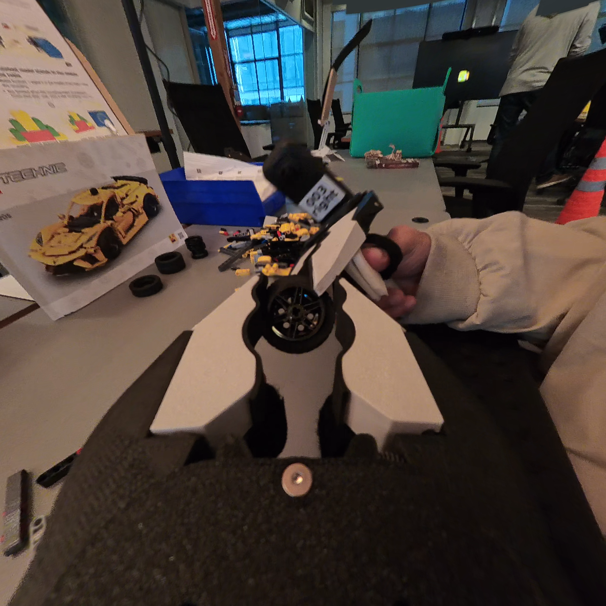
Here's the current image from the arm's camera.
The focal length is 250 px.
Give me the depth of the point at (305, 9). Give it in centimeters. 497.3
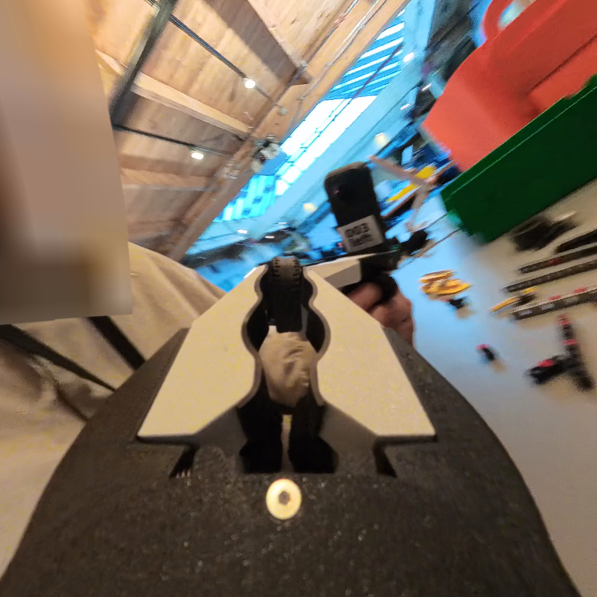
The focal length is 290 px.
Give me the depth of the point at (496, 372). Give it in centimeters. 23.1
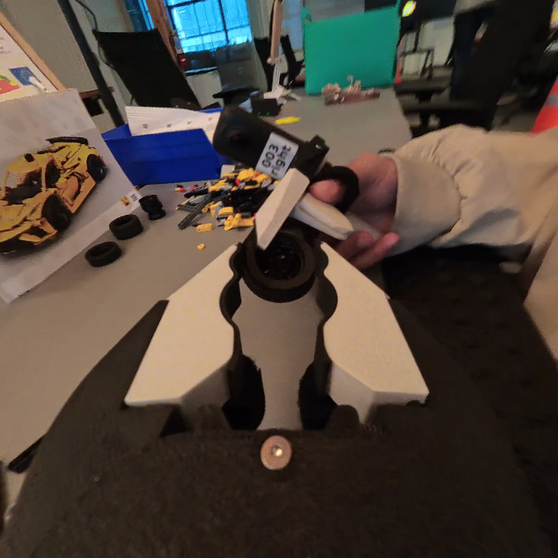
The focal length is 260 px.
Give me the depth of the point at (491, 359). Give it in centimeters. 17.1
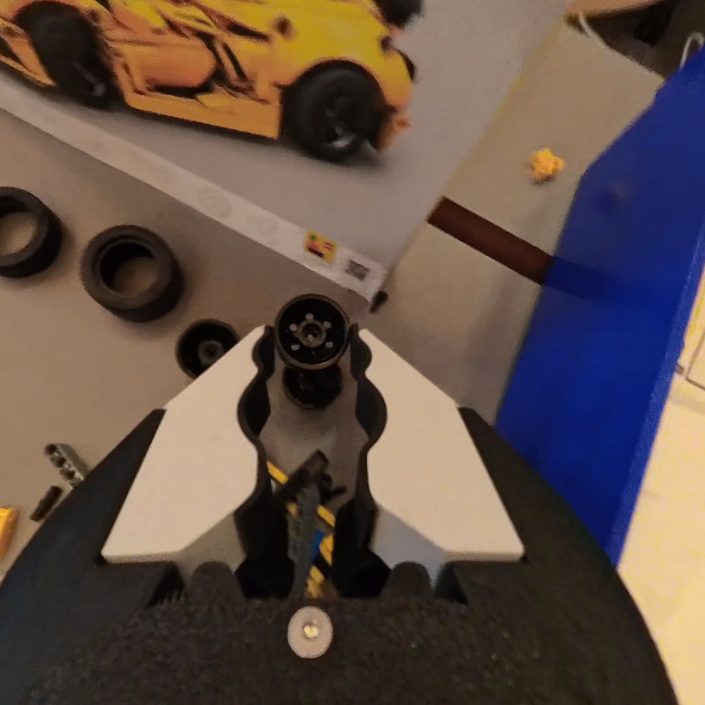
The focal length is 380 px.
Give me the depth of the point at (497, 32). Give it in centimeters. 9.7
